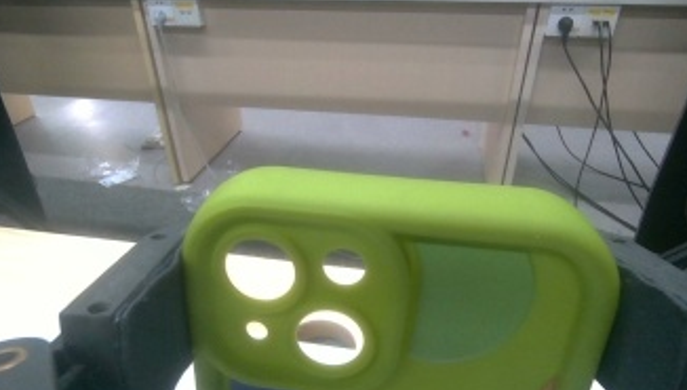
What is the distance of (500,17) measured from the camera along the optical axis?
1.297 metres

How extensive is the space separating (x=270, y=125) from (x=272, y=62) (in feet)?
2.551

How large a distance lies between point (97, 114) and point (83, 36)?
0.969 meters

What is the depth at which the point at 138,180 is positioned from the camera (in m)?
1.796

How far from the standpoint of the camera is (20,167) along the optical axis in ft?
4.111

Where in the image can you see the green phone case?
(418, 319)

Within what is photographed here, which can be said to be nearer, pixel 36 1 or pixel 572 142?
pixel 36 1

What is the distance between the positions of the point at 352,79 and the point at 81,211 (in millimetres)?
1061

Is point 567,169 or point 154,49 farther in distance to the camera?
point 567,169

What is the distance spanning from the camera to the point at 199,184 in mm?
1765

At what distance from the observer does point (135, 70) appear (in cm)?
158.3

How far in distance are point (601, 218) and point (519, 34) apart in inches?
27.57

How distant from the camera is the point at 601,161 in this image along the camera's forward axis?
1.670 metres

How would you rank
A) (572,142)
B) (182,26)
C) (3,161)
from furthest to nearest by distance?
(572,142) > (182,26) > (3,161)

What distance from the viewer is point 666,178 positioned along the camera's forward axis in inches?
42.75

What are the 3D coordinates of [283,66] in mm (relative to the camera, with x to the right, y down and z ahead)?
(-195, -416, 1502)

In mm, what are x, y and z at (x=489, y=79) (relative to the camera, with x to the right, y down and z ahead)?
(441, -348, 1400)

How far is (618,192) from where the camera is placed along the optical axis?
1.688 meters
